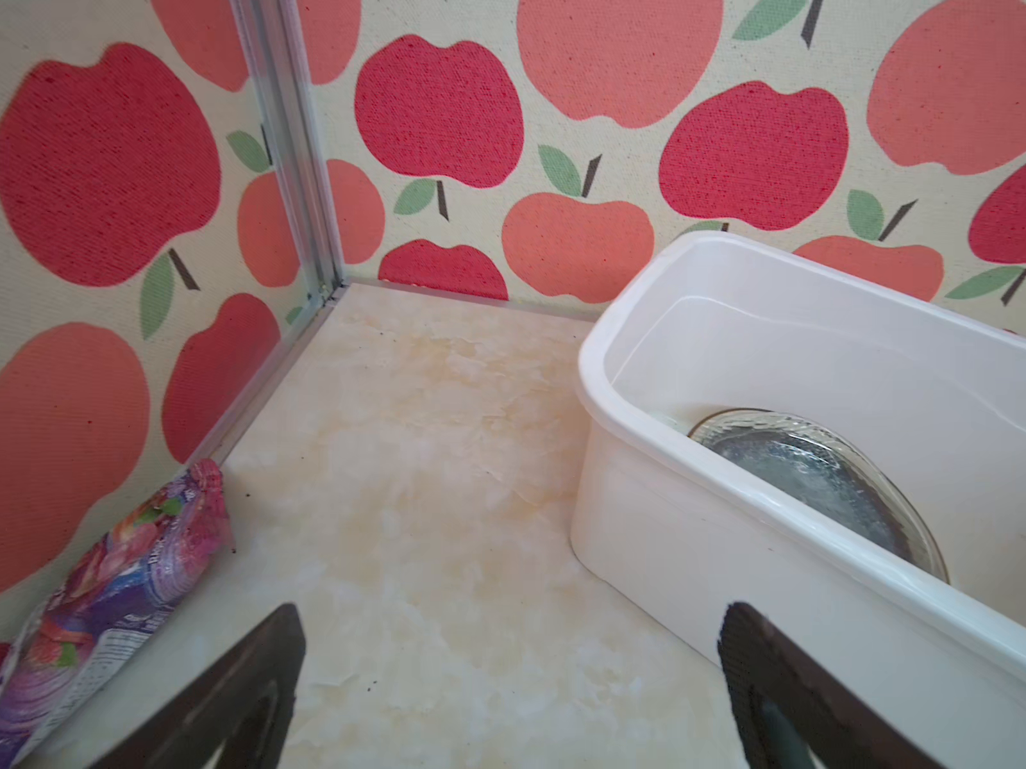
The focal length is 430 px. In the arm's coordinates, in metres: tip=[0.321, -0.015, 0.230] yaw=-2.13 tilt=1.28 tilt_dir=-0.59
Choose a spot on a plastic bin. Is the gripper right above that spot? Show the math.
Plastic bin: at (995, 663)
Where the gripper would land: below the image
Error right in the image: about 0.169 m
Error up in the image: about 0.008 m
Image right, in the arm's axes = (cos(yaw), sin(yaw)) = (cos(-2.13), sin(-2.13)) = (-0.531, -0.848)
Image up, in the arm's axes = (-sin(yaw), cos(yaw)) = (0.848, -0.531)
Move = error right * image right + error up * image up = 0.169 * (-0.531, -0.848) + 0.008 * (0.848, -0.531) = (-0.083, -0.148) m
Target = tip + move = (0.321, -0.015) + (-0.083, -0.148) = (0.238, -0.163) m
Length of the move = sqrt((-0.083)^2 + (-0.148)^2) = 0.170 m
Lined up (within 0.02 m)? 0.170 >= 0.02, so no
